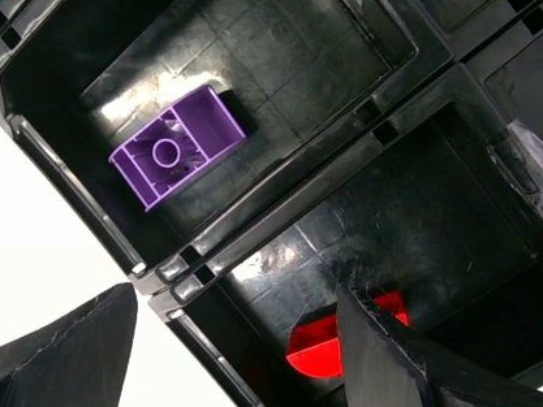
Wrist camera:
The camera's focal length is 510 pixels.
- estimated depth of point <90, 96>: 11.0 in.
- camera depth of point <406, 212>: 10.6 in.
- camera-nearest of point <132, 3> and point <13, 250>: Point <132, 3>.
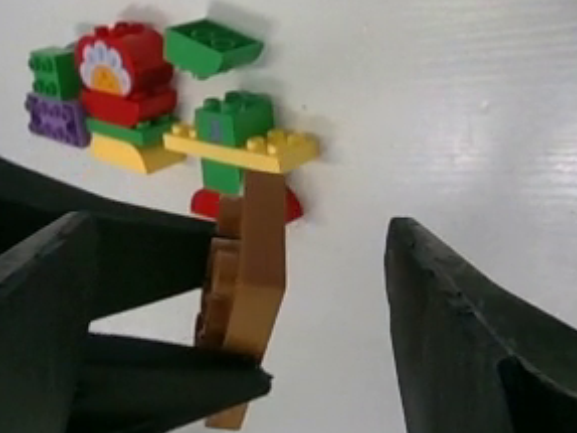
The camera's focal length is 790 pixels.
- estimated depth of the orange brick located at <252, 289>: 6.3 in.
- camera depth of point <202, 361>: 6.9 in.
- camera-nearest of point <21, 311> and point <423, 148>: Point <21, 311>.
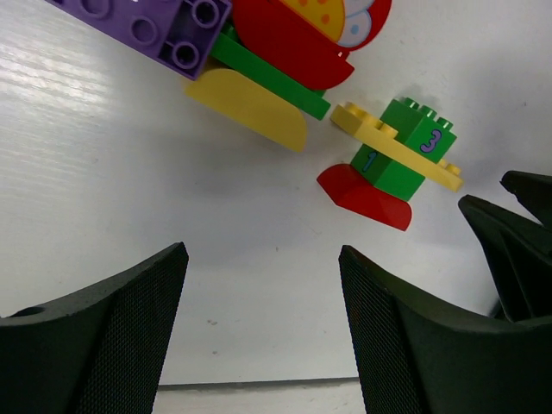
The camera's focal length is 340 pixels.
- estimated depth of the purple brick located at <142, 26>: 4.6 in.
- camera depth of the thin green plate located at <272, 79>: 5.8 in.
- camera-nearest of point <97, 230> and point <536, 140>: Point <97, 230>.
